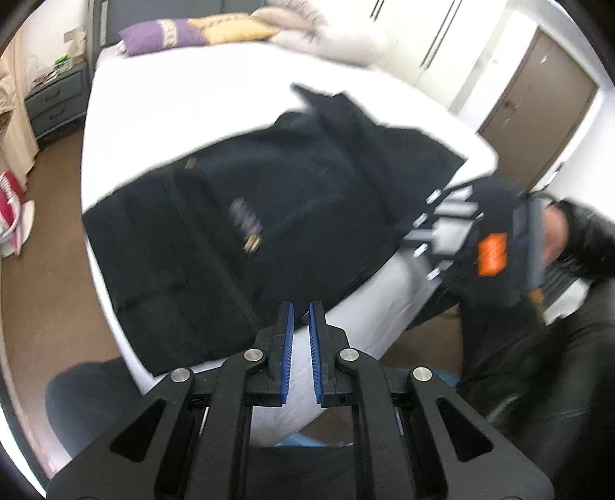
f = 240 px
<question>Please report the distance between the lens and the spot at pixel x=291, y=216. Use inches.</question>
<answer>9.1 in.</answer>
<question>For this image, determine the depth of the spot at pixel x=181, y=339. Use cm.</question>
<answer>That's 15.8 cm.</answer>
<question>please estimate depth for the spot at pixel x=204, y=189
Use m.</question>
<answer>Around 0.222 m.</answer>
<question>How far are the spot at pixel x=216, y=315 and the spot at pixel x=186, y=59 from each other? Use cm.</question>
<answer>Best guess: 93.4 cm.</answer>
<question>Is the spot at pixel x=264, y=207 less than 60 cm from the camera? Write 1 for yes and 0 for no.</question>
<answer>1</answer>
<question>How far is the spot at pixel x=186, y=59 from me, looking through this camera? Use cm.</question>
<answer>Close to 59.7 cm.</answer>
